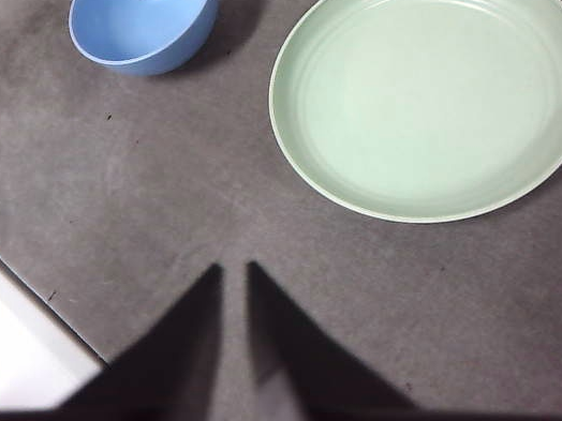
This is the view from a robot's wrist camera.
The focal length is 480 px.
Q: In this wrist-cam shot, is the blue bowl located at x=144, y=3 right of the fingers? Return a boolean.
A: false
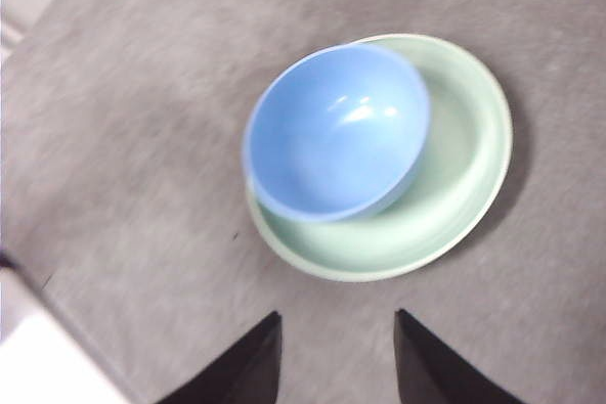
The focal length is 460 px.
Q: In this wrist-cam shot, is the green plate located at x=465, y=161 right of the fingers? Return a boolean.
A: true
